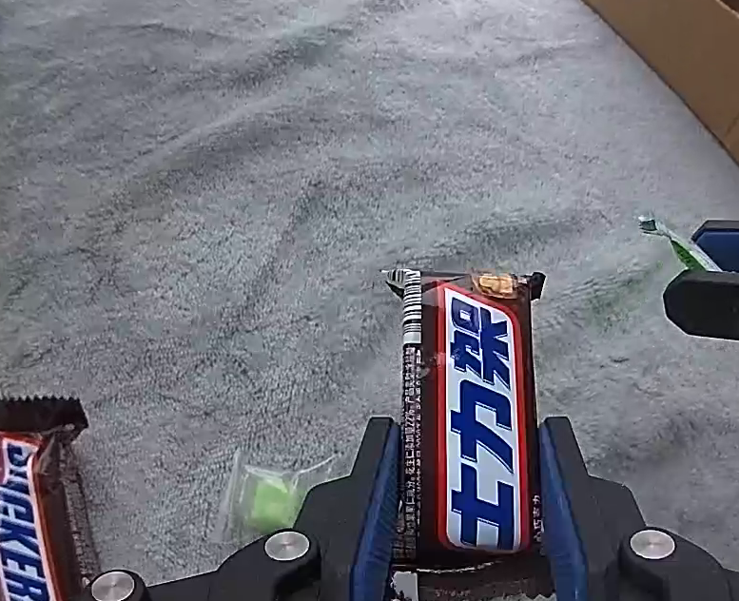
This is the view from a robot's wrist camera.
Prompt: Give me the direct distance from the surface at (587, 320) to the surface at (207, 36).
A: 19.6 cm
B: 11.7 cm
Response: A

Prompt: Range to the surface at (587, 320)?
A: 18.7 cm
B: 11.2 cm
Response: A

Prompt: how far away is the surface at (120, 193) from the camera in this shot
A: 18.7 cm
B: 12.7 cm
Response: A

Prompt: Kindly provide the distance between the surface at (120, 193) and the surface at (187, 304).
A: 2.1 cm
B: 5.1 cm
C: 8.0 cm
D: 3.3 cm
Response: B

